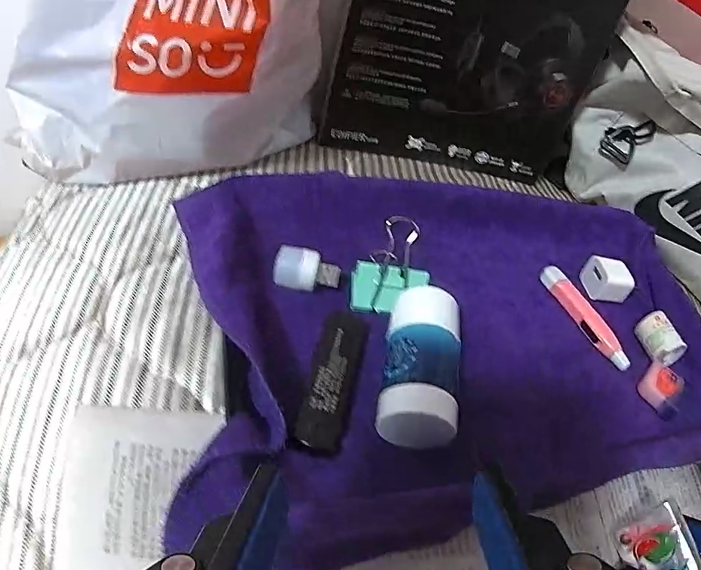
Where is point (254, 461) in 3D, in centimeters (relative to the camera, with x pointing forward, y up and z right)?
(15.8, -6.3, -3.6)

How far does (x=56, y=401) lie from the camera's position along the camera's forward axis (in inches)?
7.60

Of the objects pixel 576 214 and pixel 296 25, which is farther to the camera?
pixel 576 214

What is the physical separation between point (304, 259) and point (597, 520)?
210 millimetres

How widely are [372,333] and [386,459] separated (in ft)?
0.238

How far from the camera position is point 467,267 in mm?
300

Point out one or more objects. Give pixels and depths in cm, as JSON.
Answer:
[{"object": "striped bedding", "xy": [33, 318], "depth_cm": 22.2}]

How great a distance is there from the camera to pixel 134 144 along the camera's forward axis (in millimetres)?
278

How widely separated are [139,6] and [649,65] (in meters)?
0.364

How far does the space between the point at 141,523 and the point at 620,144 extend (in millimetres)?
447

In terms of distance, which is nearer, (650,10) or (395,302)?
(395,302)

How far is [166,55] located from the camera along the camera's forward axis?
0.230 metres

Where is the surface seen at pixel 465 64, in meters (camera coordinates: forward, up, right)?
(0.327, 0.175, 0.086)

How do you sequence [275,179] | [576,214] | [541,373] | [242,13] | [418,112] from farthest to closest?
[418,112], [576,214], [275,179], [541,373], [242,13]

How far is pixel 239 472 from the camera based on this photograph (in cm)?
15.1

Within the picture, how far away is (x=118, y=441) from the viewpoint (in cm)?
18.4

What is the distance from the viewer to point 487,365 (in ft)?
0.810

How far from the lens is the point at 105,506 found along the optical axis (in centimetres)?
16.2
